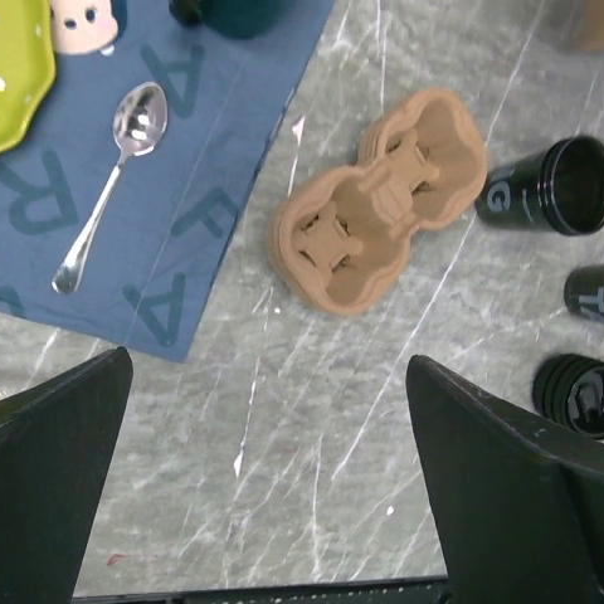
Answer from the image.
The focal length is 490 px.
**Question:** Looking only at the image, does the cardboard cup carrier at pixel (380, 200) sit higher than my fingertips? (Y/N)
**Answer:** Y

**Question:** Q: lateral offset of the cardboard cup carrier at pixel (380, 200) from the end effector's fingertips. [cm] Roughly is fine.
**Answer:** 8 cm right

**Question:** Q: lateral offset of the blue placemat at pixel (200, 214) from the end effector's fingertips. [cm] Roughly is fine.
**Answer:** 7 cm left

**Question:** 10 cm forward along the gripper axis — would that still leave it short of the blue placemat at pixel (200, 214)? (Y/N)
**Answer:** Y

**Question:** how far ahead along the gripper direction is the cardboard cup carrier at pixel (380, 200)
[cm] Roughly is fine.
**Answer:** 24 cm

